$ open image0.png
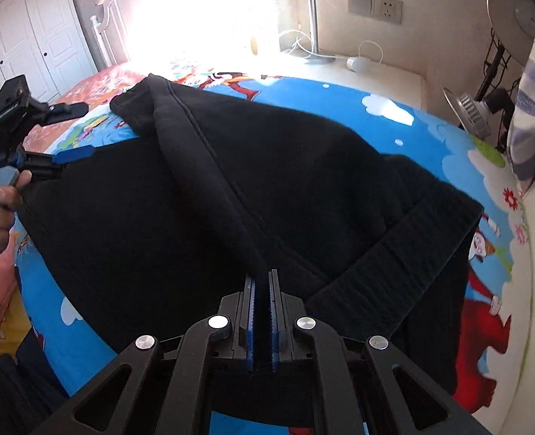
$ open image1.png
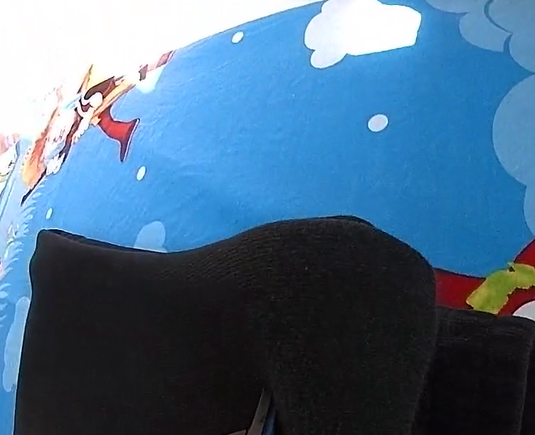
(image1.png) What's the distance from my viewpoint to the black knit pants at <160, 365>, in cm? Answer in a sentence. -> The camera is separated from the black knit pants at <160, 365> by 17.7 centimetres.
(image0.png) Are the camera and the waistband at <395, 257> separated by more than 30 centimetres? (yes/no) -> No
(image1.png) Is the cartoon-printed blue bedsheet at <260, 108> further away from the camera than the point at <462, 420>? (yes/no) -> Yes
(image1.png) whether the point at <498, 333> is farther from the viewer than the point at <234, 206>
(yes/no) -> No
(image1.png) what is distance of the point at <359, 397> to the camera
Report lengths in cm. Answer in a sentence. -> The point at <359, 397> has a depth from the camera of 9.5 centimetres.
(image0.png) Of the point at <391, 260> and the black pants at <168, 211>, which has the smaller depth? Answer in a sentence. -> Of the point at <391, 260> and the black pants at <168, 211>, the one in front from the camera's view is the point at <391, 260>.
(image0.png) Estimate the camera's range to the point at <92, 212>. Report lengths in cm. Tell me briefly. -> The camera depth at the point at <92, 212> is 23.0 centimetres.
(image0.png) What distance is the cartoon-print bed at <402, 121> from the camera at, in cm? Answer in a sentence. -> The distance between the camera and the cartoon-print bed at <402, 121> comes out to 30.0 centimetres.
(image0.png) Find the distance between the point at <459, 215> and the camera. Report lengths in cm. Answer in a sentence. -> The point at <459, 215> has a depth from the camera of 13.8 centimetres.
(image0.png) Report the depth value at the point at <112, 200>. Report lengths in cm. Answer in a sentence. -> The picture puts the point at <112, 200> at a depth of 23.7 centimetres.
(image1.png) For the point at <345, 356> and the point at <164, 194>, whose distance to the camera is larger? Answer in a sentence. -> Of the pair the point at <345, 356> and the point at <164, 194>, the one farther out is the point at <164, 194>.
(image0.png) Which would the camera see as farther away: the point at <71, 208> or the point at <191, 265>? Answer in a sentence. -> Out of the point at <71, 208> and the point at <191, 265>, the one further from the camera is the point at <71, 208>.
